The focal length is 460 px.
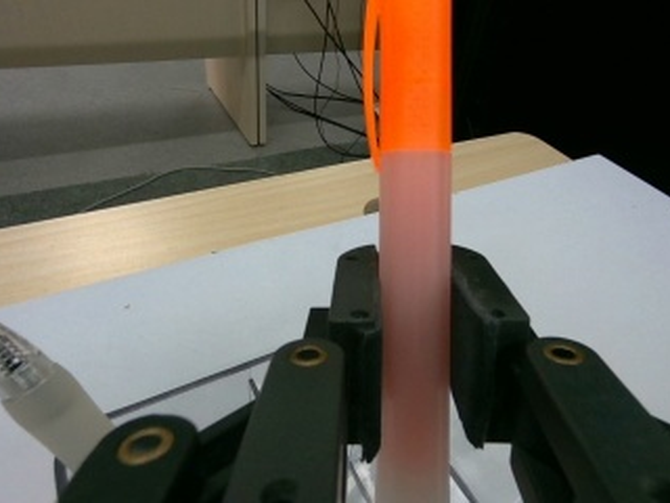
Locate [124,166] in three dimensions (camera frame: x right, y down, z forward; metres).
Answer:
(-0.699, -0.283, 1.573)

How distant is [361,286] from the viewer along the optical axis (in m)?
0.088

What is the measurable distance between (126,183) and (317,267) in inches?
55.22

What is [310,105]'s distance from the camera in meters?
2.012

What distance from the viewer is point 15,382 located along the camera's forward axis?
8.8 centimetres

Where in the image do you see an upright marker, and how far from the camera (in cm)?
[413, 260], 8.6 cm

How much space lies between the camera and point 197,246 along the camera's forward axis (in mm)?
328

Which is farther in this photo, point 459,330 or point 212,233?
point 212,233

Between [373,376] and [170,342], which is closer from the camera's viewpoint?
[373,376]

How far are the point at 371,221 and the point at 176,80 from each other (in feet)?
6.750

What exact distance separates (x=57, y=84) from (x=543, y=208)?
2157mm

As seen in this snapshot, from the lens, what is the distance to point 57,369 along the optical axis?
9.2cm

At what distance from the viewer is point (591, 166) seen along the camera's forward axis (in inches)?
16.90

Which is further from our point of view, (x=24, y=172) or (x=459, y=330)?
(x=24, y=172)

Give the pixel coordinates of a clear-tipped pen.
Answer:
[26, 382]

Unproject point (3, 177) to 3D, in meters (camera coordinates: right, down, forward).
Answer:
(-1.015, -0.228, 1.470)

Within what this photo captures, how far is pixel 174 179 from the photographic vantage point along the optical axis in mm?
1541

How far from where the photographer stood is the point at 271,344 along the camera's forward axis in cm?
24.4

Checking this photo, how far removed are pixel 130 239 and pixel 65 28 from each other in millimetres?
1257
